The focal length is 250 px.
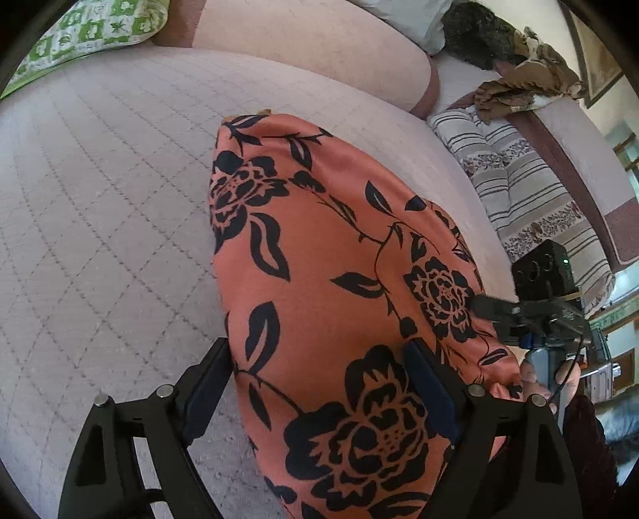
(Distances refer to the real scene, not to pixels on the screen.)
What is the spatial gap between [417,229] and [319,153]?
91 mm

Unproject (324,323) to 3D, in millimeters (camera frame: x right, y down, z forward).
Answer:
(3, 20, 94)

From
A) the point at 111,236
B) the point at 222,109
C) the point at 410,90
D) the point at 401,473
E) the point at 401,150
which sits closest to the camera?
the point at 401,473

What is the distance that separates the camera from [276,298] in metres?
0.096

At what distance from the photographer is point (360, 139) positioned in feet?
1.038

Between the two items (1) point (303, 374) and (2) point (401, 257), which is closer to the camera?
(1) point (303, 374)

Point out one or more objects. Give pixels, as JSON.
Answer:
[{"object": "pale quilted bed", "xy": [100, 208]}, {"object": "green checked pillow", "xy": [92, 31]}, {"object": "pink bolster", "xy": [312, 52]}]

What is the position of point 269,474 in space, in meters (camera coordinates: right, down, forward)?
(-0.022, 0.090, 0.080)

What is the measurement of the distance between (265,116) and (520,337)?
0.321 meters

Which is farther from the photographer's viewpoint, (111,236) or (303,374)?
(111,236)

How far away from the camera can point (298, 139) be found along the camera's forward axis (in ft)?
0.472

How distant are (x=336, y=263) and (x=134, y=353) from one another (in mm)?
117

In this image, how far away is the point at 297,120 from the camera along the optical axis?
5.61 inches

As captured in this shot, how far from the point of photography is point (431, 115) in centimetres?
62.1

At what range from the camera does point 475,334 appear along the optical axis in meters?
0.160

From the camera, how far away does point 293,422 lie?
82 millimetres

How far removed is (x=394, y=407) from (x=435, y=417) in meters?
0.023

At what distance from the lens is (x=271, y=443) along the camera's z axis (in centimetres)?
8.3
